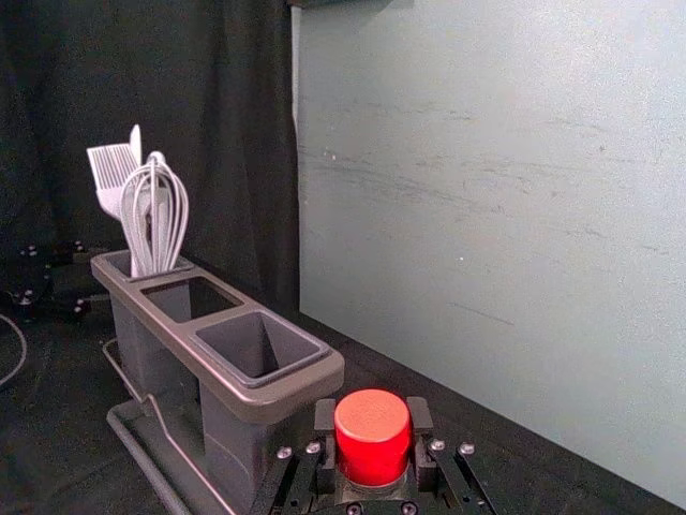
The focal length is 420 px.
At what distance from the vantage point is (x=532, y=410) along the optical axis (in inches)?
28.25

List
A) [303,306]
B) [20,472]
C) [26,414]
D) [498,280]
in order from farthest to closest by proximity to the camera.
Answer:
[303,306]
[498,280]
[26,414]
[20,472]

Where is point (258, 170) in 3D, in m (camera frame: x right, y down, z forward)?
(-0.188, -0.199, 0.950)

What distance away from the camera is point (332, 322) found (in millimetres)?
1018

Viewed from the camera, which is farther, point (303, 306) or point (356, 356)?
point (303, 306)

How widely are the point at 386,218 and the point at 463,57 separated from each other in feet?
1.026

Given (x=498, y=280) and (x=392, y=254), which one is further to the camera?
(x=392, y=254)

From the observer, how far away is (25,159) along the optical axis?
0.718 m

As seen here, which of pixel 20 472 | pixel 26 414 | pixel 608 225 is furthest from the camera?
pixel 608 225

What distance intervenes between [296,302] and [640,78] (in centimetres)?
81.5

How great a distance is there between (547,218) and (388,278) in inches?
13.09

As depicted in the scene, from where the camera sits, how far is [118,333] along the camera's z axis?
0.345 meters

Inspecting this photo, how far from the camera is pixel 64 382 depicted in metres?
0.431

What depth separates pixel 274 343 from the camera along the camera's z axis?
0.253m

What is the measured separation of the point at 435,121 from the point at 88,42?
61.9 centimetres

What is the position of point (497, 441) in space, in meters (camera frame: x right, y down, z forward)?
(0.142, 0.167, 0.384)

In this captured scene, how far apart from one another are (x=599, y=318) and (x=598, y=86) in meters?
0.322

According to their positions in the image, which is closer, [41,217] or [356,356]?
[356,356]

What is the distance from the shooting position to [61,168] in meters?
0.767

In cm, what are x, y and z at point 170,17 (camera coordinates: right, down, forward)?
(-31.9, -44.9, 78.0)

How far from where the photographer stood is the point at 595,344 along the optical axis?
0.624m

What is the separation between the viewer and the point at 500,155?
0.657m

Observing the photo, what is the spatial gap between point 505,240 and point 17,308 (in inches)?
25.17
